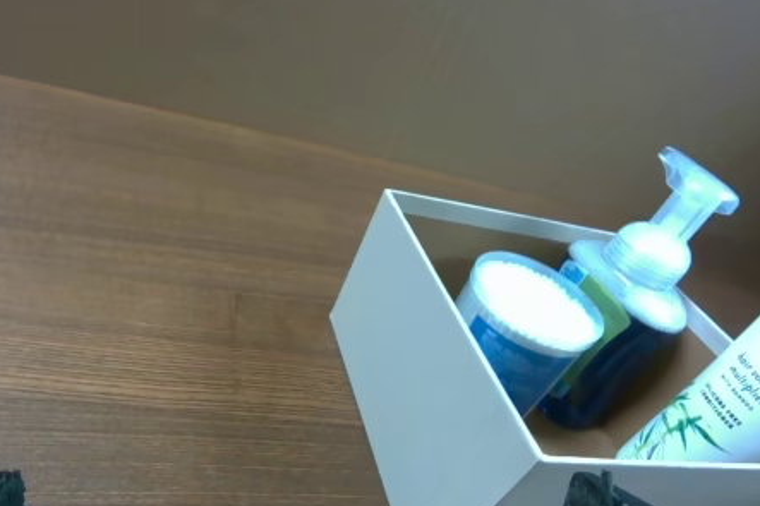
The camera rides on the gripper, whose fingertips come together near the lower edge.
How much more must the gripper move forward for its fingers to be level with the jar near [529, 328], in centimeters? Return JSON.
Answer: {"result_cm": 19.3}
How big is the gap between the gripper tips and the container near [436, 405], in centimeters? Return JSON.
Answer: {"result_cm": 16.9}
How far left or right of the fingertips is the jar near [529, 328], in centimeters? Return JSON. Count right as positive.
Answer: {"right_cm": 12.5}
